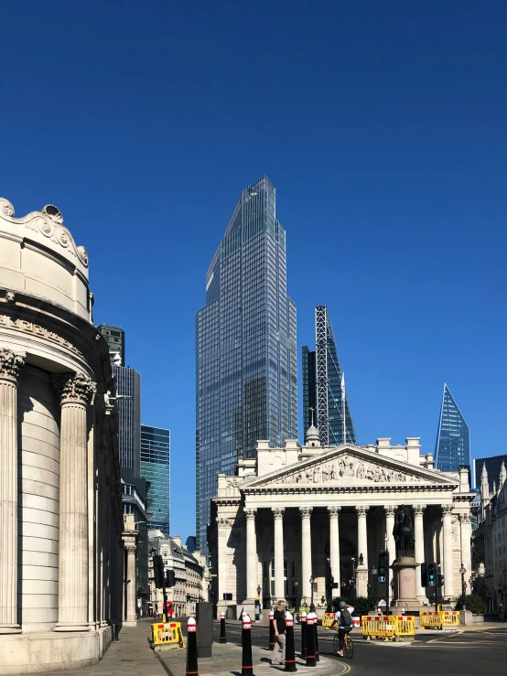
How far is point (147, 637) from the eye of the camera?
52812 millimetres

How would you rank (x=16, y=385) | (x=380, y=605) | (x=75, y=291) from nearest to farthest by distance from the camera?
(x=16, y=385), (x=75, y=291), (x=380, y=605)

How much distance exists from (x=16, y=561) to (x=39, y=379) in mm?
5890

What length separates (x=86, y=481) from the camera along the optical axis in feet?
102

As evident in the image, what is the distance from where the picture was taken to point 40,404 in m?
29.7

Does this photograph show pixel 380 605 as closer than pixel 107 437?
No

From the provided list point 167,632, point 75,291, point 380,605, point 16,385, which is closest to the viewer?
point 16,385

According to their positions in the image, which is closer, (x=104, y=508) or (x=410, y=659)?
(x=410, y=659)

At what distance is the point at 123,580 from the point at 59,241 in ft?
170

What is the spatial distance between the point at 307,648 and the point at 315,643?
1799 mm

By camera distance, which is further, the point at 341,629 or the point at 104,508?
the point at 104,508

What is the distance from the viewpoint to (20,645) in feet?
85.0

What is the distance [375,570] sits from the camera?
65250mm

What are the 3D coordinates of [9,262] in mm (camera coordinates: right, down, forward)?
(-7183, -2237, 28844)

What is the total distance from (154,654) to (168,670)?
9504 millimetres

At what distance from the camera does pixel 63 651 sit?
27625mm

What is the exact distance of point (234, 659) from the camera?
1265 inches

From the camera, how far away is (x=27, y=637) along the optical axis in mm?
26531

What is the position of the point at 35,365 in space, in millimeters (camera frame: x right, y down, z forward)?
(-6477, 815, 29062)

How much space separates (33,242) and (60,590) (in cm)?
1048

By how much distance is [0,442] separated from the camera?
26250mm

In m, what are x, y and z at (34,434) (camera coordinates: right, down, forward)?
(-6.48, 2.87, 28.97)

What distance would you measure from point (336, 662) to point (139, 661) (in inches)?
246
